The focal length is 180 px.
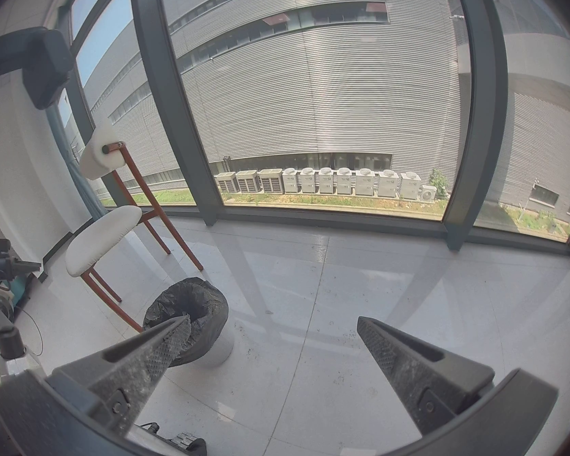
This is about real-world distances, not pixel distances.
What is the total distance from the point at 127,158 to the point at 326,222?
0.946 metres

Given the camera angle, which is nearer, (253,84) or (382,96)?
(382,96)

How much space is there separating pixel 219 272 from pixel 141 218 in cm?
43.7

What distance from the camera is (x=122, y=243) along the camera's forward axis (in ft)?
3.951

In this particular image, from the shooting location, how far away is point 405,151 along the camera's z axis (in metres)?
0.684

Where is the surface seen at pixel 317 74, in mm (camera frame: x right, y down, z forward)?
(146, -640, 605)

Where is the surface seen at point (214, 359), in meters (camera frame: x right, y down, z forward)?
(-0.243, 0.461, 0.501)

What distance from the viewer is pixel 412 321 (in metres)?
0.511

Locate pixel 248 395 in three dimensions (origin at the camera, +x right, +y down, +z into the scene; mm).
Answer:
(-104, 515, 408)

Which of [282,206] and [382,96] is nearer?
[382,96]

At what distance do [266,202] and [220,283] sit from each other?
0.567 metres

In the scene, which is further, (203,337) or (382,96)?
(382,96)

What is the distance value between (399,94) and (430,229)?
65.5 centimetres

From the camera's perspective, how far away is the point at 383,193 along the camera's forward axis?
840 mm

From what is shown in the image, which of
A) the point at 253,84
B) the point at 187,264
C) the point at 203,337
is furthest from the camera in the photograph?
the point at 187,264

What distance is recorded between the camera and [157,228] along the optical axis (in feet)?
4.218

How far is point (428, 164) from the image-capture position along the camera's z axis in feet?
2.208

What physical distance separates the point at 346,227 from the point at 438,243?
19.62 inches

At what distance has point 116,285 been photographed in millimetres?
823

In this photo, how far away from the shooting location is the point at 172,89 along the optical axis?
70.1 centimetres

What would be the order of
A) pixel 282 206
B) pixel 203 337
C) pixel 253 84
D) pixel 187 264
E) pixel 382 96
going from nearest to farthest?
pixel 203 337
pixel 382 96
pixel 253 84
pixel 187 264
pixel 282 206

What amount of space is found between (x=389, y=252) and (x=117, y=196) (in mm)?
2545

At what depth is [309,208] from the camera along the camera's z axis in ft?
3.403
